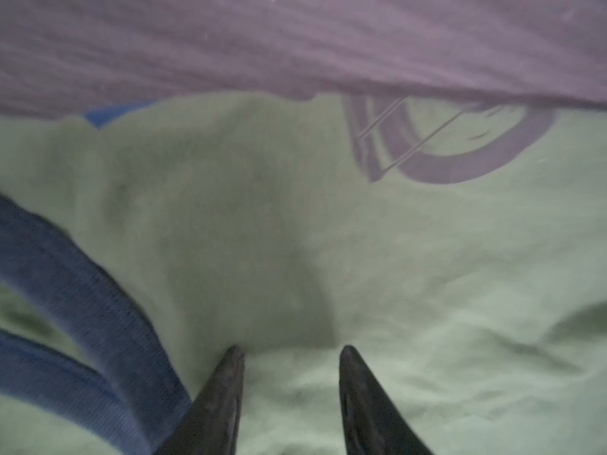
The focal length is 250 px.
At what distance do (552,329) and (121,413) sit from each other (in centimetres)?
18.9

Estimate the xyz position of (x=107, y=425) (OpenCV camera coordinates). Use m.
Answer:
(-0.076, 0.071, 0.094)

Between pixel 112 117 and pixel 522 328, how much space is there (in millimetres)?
185

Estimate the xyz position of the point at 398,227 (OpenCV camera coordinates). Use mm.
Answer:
(38, 0, 107)

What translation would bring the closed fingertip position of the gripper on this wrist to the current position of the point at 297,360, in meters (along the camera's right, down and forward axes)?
(0.005, 0.003, 0.011)

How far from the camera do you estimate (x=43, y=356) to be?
0.089 meters

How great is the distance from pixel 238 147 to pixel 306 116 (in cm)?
2.8

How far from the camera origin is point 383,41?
0.097m

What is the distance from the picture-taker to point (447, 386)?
119 millimetres

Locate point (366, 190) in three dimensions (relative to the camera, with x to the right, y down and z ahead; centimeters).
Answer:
(2.5, -1.4, 10.3)

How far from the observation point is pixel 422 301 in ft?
0.367

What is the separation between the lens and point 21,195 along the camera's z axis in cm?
7.8

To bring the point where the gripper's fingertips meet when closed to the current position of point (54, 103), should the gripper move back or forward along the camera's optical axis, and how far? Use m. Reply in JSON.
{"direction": "back", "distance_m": 0.018}

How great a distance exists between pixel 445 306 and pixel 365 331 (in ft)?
0.114

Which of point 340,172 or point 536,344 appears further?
point 536,344

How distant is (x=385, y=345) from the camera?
0.368ft

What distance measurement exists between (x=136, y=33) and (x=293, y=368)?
5.06 inches

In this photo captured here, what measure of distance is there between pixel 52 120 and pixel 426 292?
0.151m

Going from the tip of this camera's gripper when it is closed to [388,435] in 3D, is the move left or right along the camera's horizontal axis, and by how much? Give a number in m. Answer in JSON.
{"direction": "right", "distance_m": 0.027}

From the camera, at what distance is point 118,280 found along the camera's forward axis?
0.089 metres

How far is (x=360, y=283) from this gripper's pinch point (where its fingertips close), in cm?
4.3

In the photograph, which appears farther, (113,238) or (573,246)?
(573,246)

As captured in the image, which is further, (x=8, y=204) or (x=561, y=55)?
(x=561, y=55)

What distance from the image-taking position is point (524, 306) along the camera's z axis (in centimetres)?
12.0

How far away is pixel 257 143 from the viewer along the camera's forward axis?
0.307 ft
